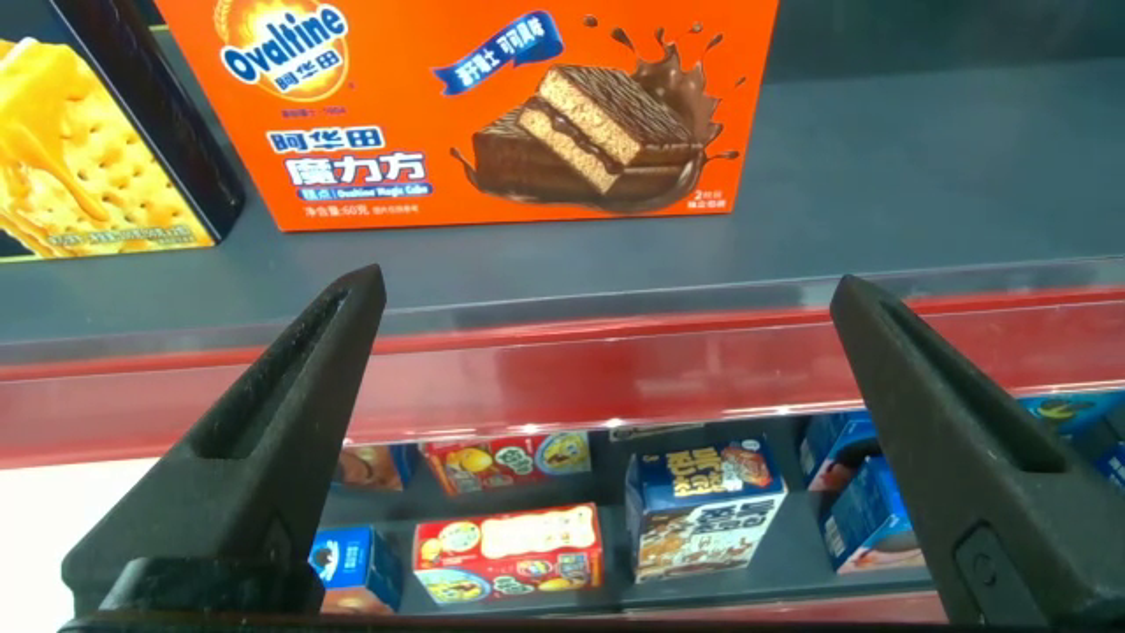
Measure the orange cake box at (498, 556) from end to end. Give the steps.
True size ≈ 14.0 cm
Endpoints: (413, 567), (602, 544)
Size in the image = √((602 - 413)² + (567 - 544)²) = 190 px
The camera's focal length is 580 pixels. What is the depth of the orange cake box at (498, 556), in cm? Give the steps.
Distance from the camera = focal length · true size / size in the image = 580 · 14.0 / 190 = 42.7 cm
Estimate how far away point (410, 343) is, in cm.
18.2
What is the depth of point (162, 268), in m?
0.205
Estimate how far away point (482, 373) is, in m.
0.183
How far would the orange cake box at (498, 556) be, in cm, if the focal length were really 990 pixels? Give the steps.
Distance from the camera = focal length · true size / size in the image = 990 · 14.0 / 190 = 72.9 cm
